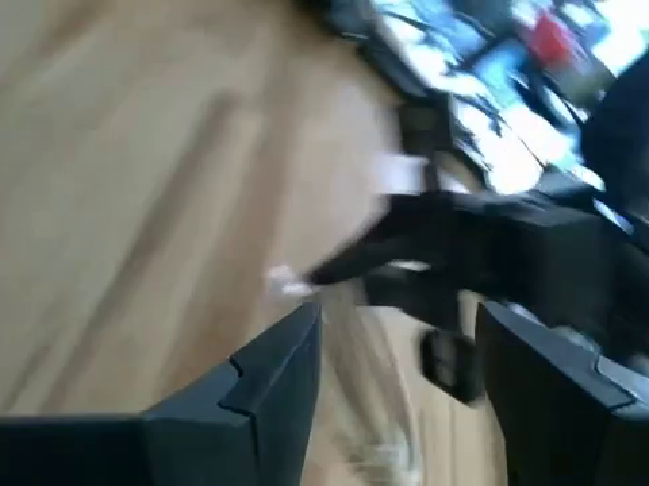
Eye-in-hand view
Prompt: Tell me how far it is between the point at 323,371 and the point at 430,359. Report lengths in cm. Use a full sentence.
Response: The segment joining the point at 323,371 and the point at 430,359 has a length of 8.1 cm.

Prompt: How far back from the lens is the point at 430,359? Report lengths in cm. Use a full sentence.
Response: The point at 430,359 lies at roughly 28.8 cm from the camera.

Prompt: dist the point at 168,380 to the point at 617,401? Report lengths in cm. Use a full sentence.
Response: The distance from the point at 168,380 to the point at 617,401 is 23.5 cm.

